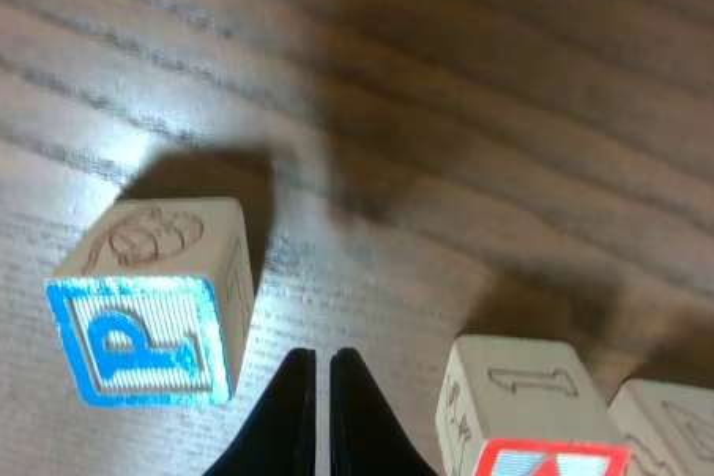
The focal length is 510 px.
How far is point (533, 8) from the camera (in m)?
0.094
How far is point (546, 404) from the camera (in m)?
0.108
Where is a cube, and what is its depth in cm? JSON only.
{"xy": [148, 287], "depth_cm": 8.6}
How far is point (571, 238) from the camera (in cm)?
11.4
